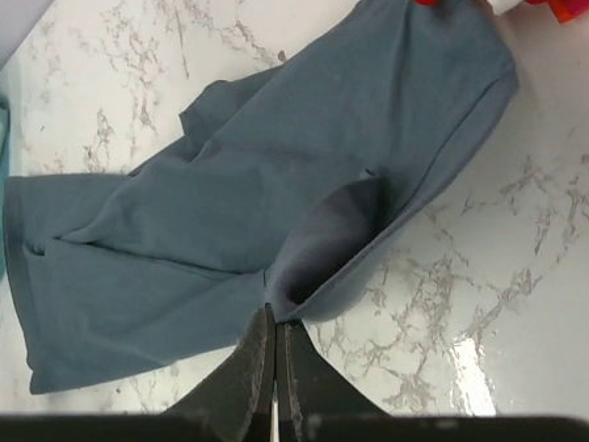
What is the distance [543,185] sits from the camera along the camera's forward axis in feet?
0.912

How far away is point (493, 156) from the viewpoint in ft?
0.975

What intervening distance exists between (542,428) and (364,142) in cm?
29.6

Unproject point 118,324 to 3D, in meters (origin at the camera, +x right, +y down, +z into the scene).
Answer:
(-0.174, 0.103, 0.497)

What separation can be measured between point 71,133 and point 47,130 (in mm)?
67

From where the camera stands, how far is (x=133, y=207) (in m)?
0.470

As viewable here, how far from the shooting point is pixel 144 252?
49.9 centimetres

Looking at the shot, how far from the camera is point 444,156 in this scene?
0.288 metres

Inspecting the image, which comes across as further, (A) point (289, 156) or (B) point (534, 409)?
(A) point (289, 156)

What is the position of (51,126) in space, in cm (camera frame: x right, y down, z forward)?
(-32.1, -12.4, 67.5)

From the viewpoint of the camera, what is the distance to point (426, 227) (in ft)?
1.041

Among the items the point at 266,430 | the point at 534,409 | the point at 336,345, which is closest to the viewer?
the point at 266,430

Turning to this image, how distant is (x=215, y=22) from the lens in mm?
476

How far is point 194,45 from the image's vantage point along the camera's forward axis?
1.615 ft

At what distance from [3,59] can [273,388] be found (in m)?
0.890

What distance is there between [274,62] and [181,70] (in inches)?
4.93

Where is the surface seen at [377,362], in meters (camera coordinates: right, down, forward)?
(0.053, 0.092, 0.327)

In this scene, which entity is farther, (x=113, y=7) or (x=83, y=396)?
(x=113, y=7)

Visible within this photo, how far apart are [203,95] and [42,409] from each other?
446mm

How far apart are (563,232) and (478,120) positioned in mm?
74

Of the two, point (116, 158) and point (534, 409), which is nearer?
point (534, 409)

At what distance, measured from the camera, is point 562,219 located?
10.61 inches

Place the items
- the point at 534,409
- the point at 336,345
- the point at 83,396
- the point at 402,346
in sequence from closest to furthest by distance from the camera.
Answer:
1. the point at 534,409
2. the point at 402,346
3. the point at 336,345
4. the point at 83,396
